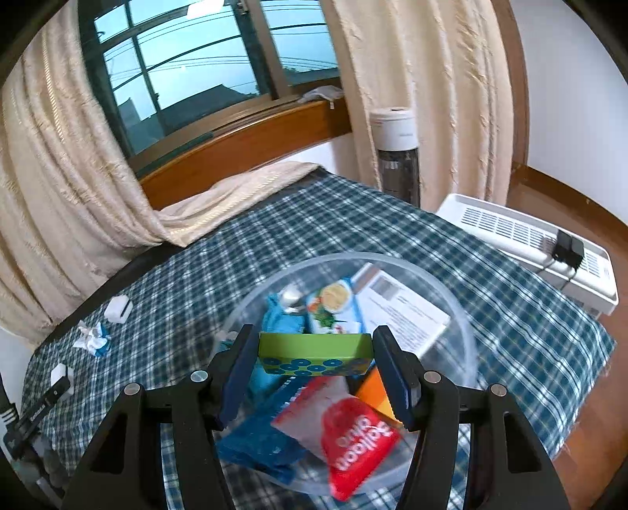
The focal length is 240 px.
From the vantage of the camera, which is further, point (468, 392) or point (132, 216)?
point (132, 216)

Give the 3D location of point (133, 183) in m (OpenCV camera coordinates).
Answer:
(-0.346, -0.158, 0.346)

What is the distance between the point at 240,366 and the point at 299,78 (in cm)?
74.9

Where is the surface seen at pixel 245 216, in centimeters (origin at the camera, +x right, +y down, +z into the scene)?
(-14.2, -10.0, 47.2)

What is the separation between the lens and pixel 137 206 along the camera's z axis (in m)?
0.36

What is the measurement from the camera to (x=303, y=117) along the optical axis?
529mm

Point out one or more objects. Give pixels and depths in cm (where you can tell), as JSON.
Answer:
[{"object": "green box", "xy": [314, 353], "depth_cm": 11.0}, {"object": "clear bowl", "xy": [451, 346]}]

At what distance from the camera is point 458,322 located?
0.546 ft

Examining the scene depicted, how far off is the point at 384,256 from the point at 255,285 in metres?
0.17

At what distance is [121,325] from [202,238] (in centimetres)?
24.5

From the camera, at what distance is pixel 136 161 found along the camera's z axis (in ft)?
1.55

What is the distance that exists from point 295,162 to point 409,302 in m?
0.49

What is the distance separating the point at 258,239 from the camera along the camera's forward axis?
1.294 ft

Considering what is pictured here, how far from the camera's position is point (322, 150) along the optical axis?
610 millimetres

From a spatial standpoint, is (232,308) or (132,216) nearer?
(232,308)

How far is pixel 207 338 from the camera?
26.0 cm

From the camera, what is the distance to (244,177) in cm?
50.6

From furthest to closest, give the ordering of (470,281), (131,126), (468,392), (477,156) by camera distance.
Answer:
(477,156), (131,126), (470,281), (468,392)
